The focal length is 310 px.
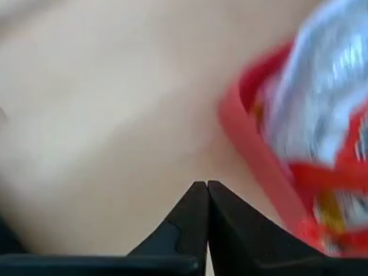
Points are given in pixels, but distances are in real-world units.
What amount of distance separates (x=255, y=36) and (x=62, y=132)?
6.41 inches

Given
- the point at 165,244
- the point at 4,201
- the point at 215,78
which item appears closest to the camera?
the point at 165,244

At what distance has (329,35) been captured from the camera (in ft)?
0.521

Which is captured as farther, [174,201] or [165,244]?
[174,201]

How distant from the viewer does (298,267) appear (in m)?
0.041

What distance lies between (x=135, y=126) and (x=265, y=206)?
0.118 meters

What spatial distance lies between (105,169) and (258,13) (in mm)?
168

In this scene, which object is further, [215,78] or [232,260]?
[215,78]

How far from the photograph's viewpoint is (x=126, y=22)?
0.220m

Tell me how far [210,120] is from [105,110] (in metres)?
0.077

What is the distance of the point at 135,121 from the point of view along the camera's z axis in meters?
0.220

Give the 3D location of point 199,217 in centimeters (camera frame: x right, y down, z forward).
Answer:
(0.4, 2.0, 7.6)

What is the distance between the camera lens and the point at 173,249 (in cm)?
6.0

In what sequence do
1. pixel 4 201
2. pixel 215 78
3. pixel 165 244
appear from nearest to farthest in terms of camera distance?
pixel 165 244
pixel 4 201
pixel 215 78

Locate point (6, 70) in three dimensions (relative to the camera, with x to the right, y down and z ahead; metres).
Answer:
(-0.120, -0.046, 0.203)

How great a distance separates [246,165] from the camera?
0.774ft

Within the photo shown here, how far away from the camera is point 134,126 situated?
0.220 meters

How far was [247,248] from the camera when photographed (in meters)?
0.062

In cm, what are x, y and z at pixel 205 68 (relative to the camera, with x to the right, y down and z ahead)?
(1.6, -5.2, 23.2)

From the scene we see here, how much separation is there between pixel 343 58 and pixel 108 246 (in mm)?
186

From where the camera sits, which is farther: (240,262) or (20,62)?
(20,62)

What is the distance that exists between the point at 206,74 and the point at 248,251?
0.185 meters

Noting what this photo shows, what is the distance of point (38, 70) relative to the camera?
207 millimetres
